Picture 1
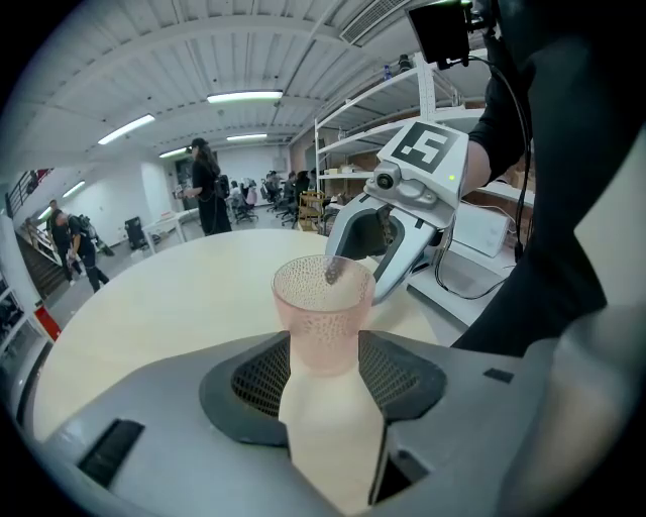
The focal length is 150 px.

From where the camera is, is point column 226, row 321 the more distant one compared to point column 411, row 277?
no
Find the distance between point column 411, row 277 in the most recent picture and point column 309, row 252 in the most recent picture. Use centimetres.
about 121.0 cm
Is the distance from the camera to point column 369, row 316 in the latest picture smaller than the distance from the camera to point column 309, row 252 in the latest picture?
yes
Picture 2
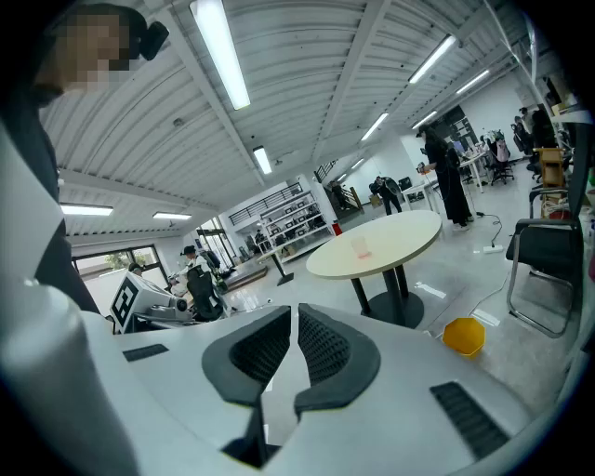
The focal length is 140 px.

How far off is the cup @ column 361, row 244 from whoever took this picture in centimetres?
about 67.0 cm
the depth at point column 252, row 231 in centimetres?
about 530.1 cm
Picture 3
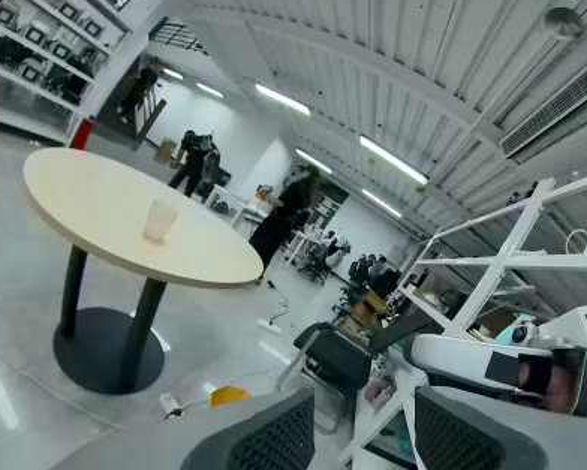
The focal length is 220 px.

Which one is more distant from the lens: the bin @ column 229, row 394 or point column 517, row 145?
point column 517, row 145
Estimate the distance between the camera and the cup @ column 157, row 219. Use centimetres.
about 61.7 cm
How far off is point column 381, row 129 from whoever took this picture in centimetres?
about 343.3 cm
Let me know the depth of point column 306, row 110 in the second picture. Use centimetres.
about 216.4 cm
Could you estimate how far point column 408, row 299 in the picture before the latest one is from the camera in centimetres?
about 101.0 cm
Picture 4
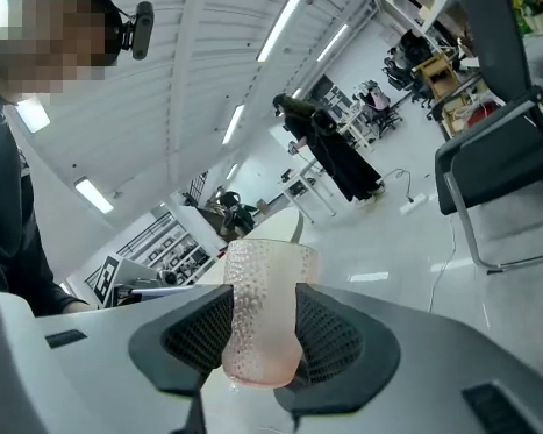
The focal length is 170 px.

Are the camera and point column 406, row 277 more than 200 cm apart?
no
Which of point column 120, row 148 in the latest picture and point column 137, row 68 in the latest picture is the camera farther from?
point column 120, row 148 in the latest picture
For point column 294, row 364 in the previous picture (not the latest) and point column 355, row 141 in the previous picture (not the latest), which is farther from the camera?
point column 355, row 141 in the previous picture (not the latest)
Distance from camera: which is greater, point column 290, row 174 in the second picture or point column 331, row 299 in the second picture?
point column 290, row 174 in the second picture
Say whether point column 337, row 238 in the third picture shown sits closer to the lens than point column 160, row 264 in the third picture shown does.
no
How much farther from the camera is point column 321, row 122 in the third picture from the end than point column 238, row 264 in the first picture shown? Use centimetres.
231.0 cm
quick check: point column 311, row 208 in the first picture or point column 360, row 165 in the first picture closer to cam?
point column 360, row 165 in the first picture
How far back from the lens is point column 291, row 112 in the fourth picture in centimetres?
about 162.7 cm
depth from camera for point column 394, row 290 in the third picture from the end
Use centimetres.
about 74.2 cm
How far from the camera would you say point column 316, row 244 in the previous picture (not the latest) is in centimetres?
about 520.9 cm
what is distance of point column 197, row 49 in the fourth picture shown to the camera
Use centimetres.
about 162.2 cm
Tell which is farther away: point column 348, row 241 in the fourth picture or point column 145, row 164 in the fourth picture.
point column 145, row 164 in the fourth picture
